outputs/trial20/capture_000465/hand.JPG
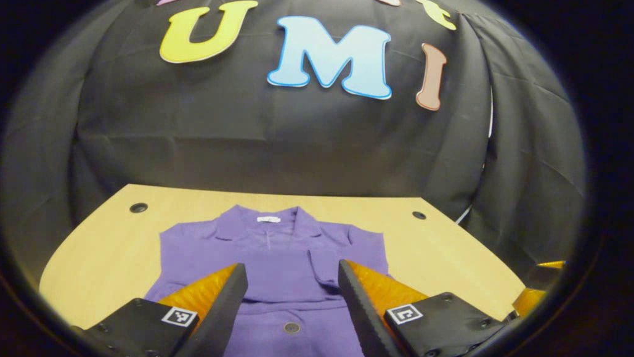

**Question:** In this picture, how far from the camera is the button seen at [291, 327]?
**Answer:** Approximately 197 mm.

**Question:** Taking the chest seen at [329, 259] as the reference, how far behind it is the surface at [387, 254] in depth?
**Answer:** Approximately 56 mm.

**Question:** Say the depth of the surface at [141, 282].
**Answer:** Approximately 187 mm.

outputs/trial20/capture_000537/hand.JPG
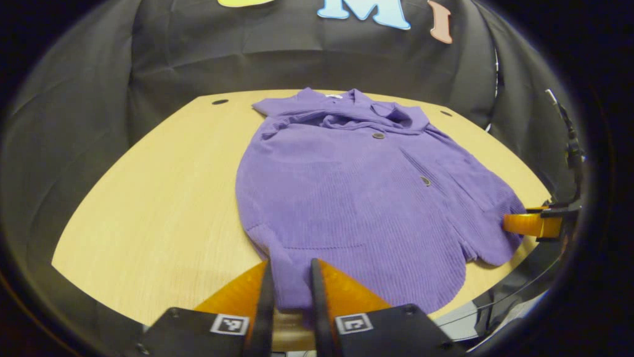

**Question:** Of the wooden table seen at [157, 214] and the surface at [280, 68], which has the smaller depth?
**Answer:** The wooden table seen at [157, 214].

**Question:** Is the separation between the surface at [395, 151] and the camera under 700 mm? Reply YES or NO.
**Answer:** YES.

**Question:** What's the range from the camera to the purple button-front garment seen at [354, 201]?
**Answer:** Approximately 221 mm.

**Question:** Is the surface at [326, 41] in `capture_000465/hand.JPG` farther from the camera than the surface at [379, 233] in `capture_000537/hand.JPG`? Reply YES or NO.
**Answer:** YES.

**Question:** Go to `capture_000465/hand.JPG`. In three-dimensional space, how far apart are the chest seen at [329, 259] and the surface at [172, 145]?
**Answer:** Approximately 600 mm.

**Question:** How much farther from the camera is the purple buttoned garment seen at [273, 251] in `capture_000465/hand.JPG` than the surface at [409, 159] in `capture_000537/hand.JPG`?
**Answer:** 60 mm.

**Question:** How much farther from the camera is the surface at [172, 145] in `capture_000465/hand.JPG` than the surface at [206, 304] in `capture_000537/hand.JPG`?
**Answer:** 436 mm.

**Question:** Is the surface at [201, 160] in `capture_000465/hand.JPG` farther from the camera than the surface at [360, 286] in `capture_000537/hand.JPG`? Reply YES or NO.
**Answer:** YES.

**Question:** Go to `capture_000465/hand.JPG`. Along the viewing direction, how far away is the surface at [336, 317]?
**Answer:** Approximately 221 mm.

